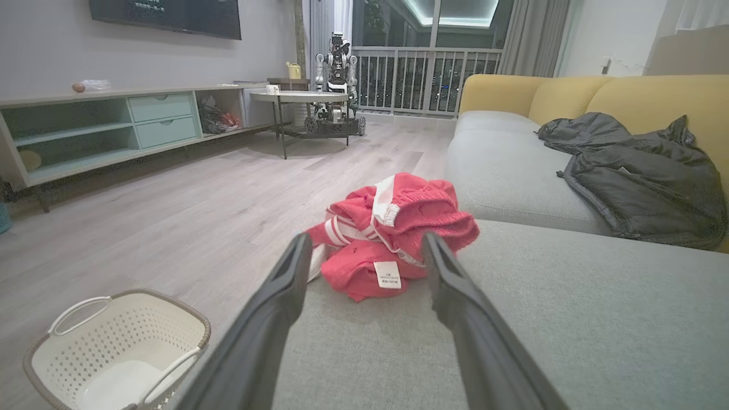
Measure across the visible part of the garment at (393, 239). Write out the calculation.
Actual span ≈ 13.0 cm
Endpoints: (360, 189), (418, 277)
Span in pixels = √((418 - 360)² + (277 - 189)²) = 105 px
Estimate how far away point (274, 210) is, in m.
1.35
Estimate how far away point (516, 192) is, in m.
0.68
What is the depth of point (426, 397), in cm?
22.0
